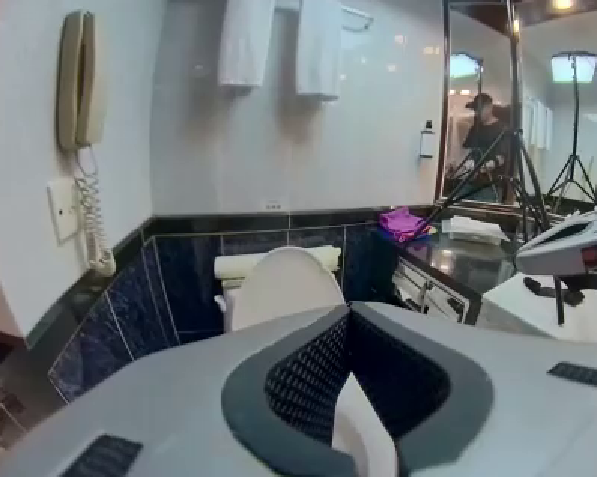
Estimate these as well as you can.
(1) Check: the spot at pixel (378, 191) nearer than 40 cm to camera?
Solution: No.
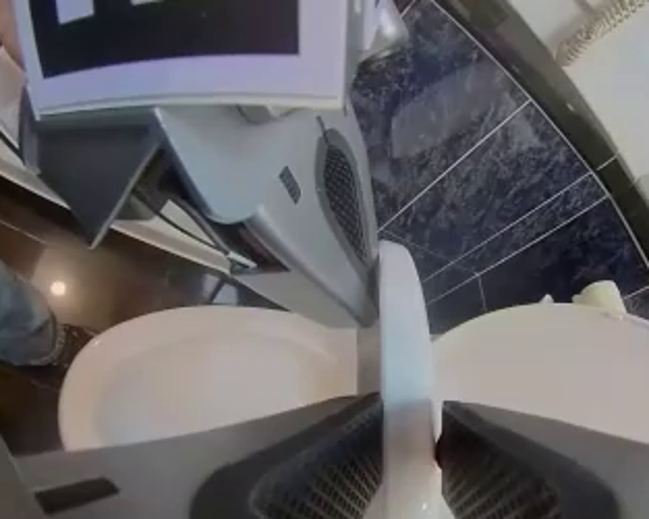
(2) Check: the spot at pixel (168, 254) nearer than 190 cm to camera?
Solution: Yes.
